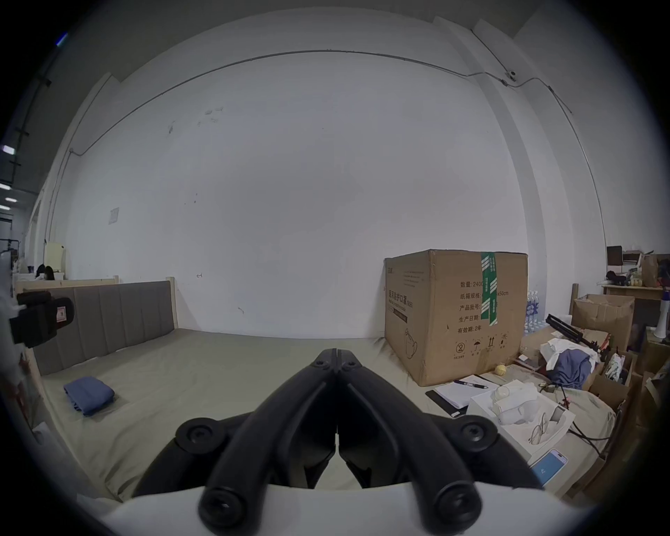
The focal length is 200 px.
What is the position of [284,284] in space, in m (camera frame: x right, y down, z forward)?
(-0.307, 0.100, 1.201)

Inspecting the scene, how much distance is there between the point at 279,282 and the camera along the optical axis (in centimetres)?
120.1

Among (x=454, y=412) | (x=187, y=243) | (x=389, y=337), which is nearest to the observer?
(x=454, y=412)

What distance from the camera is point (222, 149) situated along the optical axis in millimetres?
1206

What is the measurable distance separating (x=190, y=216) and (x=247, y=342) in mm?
1010

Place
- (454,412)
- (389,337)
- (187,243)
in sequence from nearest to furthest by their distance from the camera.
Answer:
(454,412), (389,337), (187,243)

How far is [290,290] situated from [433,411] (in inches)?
38.99

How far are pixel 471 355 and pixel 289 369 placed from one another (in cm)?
73.3

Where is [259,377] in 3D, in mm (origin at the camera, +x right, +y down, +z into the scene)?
(-294, 426, 665)

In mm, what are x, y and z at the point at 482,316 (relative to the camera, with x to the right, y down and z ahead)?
(549, 178, 591)

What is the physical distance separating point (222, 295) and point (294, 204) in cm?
77.3

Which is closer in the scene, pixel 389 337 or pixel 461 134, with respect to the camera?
pixel 389 337

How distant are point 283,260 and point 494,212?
1.664 meters

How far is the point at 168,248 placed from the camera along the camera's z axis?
3.899 feet

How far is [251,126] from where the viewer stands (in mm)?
1209

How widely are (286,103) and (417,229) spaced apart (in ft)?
4.657

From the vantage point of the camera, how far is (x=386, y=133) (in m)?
1.216

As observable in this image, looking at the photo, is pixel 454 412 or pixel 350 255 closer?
pixel 454 412

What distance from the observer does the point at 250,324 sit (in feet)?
3.916

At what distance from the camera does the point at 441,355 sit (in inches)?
23.38

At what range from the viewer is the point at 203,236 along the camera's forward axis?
119.6 cm

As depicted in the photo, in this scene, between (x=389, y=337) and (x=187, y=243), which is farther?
(x=187, y=243)

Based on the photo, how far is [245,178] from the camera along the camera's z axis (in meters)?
1.205
